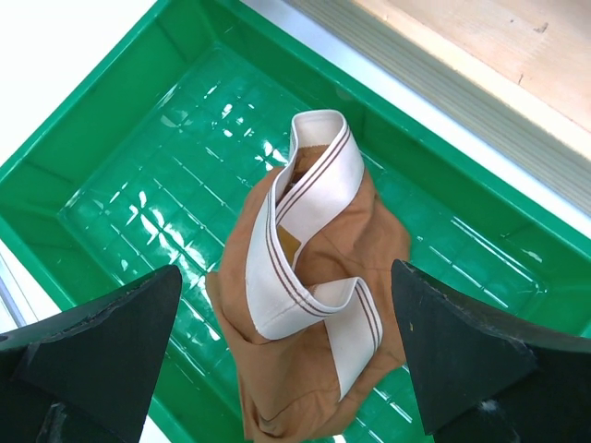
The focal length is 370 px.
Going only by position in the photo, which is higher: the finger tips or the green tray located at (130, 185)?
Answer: The green tray located at (130, 185).
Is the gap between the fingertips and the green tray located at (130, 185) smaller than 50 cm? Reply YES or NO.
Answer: YES.
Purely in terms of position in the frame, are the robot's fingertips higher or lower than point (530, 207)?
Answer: Lower.
